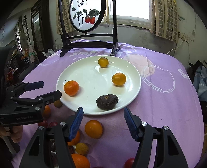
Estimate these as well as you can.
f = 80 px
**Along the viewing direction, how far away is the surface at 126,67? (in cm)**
26.7

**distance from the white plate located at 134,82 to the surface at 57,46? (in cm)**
156.2

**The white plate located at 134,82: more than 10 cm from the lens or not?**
Yes.

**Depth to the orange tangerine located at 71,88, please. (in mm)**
192

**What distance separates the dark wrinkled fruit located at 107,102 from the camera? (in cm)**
16.6

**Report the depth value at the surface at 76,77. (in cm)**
26.8

